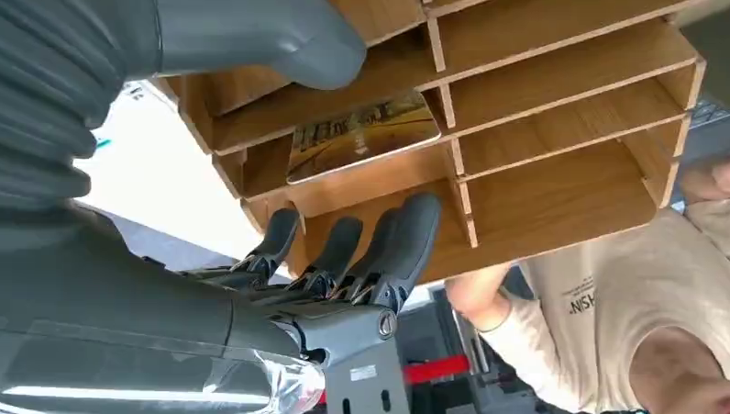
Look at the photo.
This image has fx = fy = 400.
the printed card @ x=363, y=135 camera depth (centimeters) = 14.2
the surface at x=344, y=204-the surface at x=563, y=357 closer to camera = surface at x=344, y=204
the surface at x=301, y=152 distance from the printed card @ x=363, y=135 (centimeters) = 2.4
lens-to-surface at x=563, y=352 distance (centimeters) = 62.9
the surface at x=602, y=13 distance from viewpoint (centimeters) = 14.5
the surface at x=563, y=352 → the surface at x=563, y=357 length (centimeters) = 0.8
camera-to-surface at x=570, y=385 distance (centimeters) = 61.4
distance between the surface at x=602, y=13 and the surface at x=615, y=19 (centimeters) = 0.6
